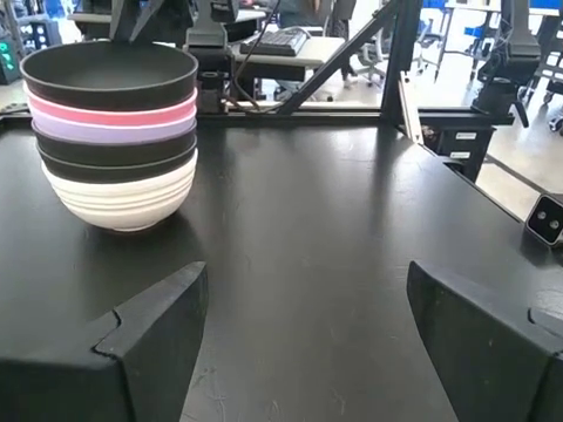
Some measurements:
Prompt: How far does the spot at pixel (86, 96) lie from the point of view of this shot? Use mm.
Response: 296

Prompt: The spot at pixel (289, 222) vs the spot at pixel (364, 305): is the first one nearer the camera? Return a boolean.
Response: False

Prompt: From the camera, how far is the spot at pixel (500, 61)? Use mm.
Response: 770

